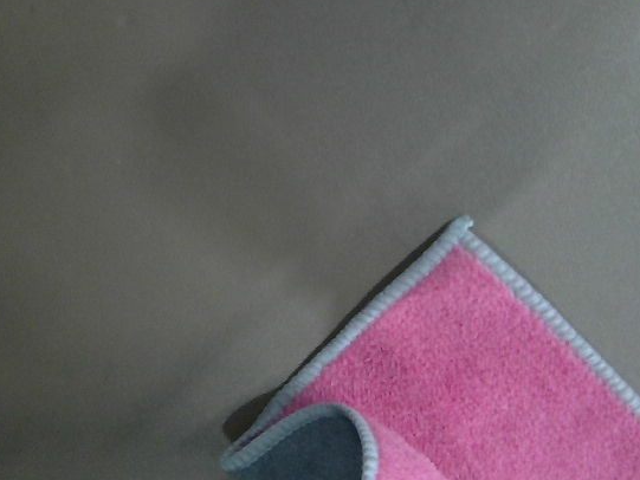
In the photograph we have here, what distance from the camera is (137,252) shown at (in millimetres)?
193

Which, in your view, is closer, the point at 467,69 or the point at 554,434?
the point at 467,69

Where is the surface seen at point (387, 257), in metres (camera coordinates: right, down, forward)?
(0.024, 0.006, 0.195)

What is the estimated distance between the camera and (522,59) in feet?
0.59

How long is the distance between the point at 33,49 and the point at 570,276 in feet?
0.65

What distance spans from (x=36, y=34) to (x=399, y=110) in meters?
0.12

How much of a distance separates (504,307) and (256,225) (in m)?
0.09

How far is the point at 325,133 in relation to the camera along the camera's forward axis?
0.18 meters

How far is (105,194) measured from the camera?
189 millimetres

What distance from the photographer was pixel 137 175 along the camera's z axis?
18.7 centimetres

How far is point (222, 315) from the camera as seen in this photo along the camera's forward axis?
0.20 meters

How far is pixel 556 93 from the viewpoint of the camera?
0.18 m

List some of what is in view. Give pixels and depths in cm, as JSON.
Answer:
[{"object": "pink towel", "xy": [504, 400], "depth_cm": 20.2}]

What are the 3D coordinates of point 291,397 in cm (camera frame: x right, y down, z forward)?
(-1.0, 5.8, 20.3)

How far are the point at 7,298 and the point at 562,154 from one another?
0.20 metres

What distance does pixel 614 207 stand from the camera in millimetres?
191
